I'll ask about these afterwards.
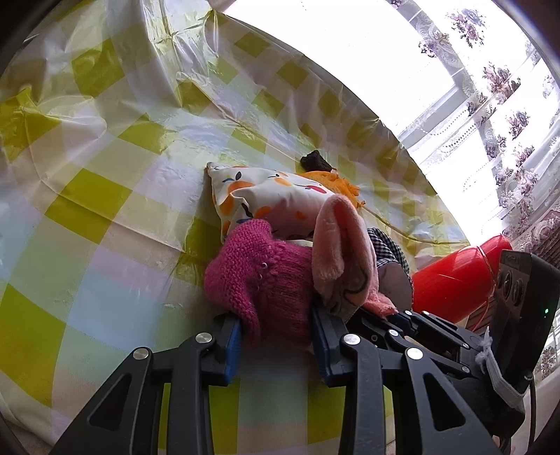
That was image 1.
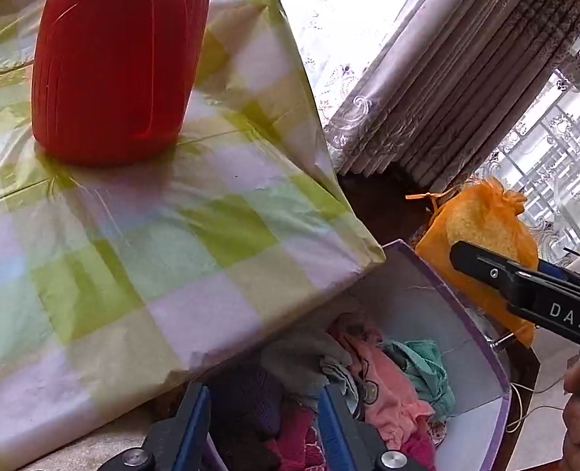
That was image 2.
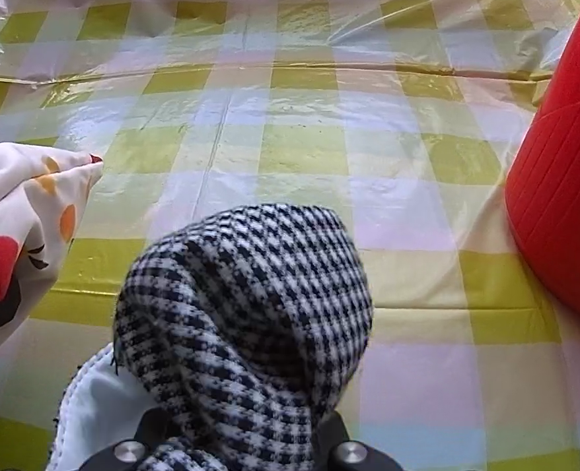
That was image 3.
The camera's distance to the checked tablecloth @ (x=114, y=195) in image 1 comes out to 129 millimeters.
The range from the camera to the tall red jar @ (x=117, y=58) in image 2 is 179 millimeters.
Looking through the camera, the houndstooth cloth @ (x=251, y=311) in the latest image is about 76 millimeters away.
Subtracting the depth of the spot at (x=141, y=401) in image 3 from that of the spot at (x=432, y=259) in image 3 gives 116 millimeters.
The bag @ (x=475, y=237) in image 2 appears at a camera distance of 203 millimeters.
